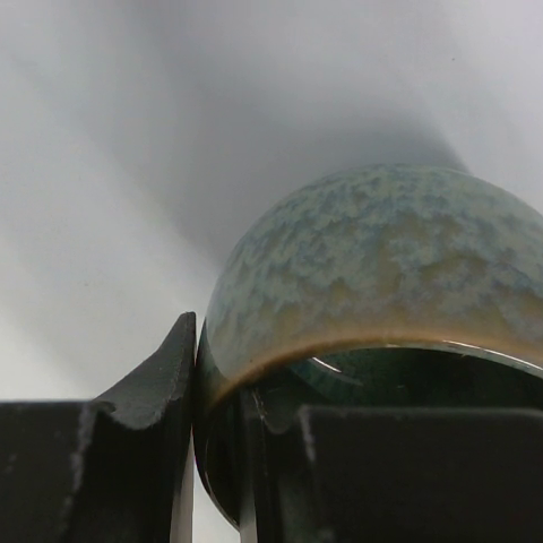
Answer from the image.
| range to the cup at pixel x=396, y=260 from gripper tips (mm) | 77 |
